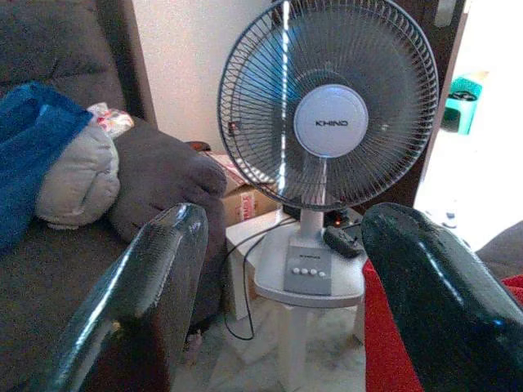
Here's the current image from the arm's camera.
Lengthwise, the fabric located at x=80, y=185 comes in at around 9.2 in.
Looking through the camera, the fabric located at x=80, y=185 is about 28.0 in away.
